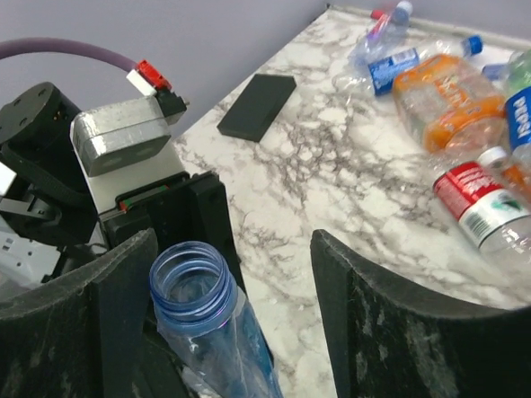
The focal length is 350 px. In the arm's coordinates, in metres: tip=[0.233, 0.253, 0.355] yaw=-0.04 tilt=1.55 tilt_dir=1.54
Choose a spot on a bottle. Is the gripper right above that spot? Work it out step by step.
Bottle: pixel (490, 214)
Going straight down, the gripper lands at: (358, 383)
Error right in the picture: about 0.180 m
Error up in the picture: about 0.139 m
Picture right, in the arm's axes = (cos(yaw), sin(yaw)) = (cos(-0.04), sin(-0.04)) = (0.999, -0.040)
Picture up, in the arm's axes = (-sin(yaw), cos(yaw)) = (0.040, 0.999)
Move = error right * picture right + error up * picture up = 0.180 * (0.999, -0.040) + 0.139 * (0.040, 0.999) = (0.185, 0.132) m
New position = tip + move = (0.233, 0.253) + (0.185, 0.132) = (0.418, 0.385) m
Distance to move = sqrt(0.185^2 + 0.132^2) = 0.227 m
Lined up (within 0.02 m)? 0.227 >= 0.02, so no
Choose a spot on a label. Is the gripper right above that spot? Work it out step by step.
Label: pixel (475, 199)
Going straight down, the gripper lands at: (358, 383)
Error right in the picture: about 0.174 m
Error up in the picture: about 0.163 m
Picture right, in the arm's axes = (cos(yaw), sin(yaw)) = (cos(-0.04), sin(-0.04)) = (0.999, -0.040)
Picture up, in the arm's axes = (-sin(yaw), cos(yaw)) = (0.040, 0.999)
Move = error right * picture right + error up * picture up = 0.174 * (0.999, -0.040) + 0.163 * (0.040, 0.999) = (0.180, 0.156) m
New position = tip + move = (0.233, 0.253) + (0.180, 0.156) = (0.413, 0.409) m
Distance to move = sqrt(0.180^2 + 0.156^2) = 0.238 m
Lined up (within 0.02 m)? 0.238 >= 0.02, so no
